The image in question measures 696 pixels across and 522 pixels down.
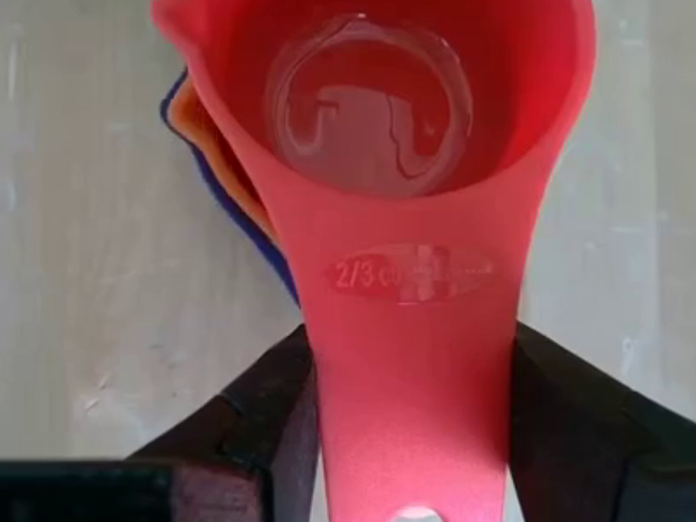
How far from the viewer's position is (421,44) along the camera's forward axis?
12.7 centimetres

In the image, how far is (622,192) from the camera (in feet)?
0.611

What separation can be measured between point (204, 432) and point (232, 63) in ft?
0.237

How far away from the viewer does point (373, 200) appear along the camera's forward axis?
3.44 inches

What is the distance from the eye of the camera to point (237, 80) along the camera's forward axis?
111 mm

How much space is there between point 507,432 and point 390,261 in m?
0.033

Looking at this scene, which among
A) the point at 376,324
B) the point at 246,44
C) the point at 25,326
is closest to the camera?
the point at 376,324

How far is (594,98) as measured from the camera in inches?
7.39

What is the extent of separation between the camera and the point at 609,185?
0.610 feet

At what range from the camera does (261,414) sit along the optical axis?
2.70 inches

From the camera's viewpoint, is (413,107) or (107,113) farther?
(107,113)

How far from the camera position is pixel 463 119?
0.128 meters

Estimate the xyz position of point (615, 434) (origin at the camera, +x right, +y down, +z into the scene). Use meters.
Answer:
(0.030, 0.019, 0.064)

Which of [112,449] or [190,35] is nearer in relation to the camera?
[190,35]

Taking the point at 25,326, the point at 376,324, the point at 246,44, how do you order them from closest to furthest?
the point at 376,324 < the point at 246,44 < the point at 25,326

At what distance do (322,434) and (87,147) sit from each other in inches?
4.93

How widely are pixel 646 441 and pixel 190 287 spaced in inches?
5.33

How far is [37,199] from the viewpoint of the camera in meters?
0.168

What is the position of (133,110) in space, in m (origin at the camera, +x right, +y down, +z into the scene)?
(-0.067, -0.047, 0.173)

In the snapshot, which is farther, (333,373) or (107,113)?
(107,113)

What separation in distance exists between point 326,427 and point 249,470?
0.120ft

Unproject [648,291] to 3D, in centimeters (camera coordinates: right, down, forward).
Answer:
(9.8, 1.0, 18.4)

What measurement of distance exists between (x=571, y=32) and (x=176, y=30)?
67 millimetres
